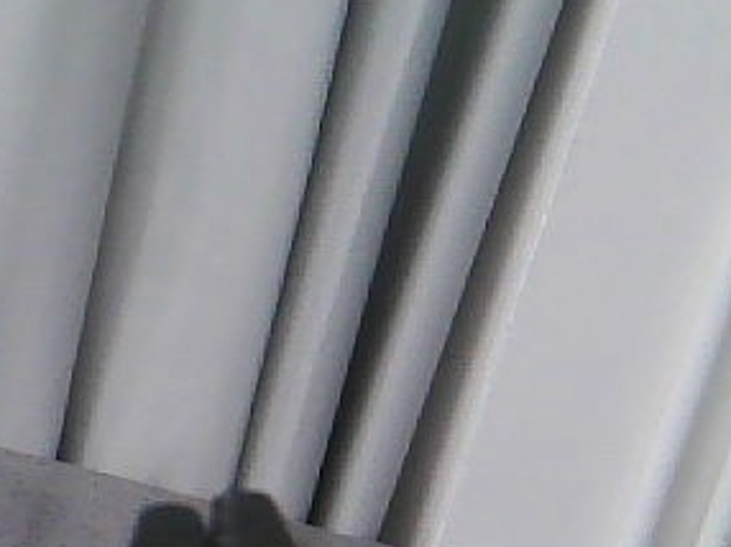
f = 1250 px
What's the camera depth reading for the surface at column 693, row 379? Approx. 804 millimetres.
Between the surface at column 264, row 535 and the surface at column 203, row 123, which is nearer the lens? The surface at column 264, row 535.
If you stretched a string from the surface at column 548, row 90 straight to the surface at column 264, row 535, how long would it be? Approx. 711 millimetres.
camera to the surface at column 584, row 175 distance pls Approx. 786 millimetres.
Determine the distance from the surface at column 203, row 123 to the surface at column 555, row 187. Approx. 219 millimetres.
If I drew a straight line from the surface at column 693, row 379 to the surface at column 382, row 185, how long would it be? Approx. 227 millimetres.
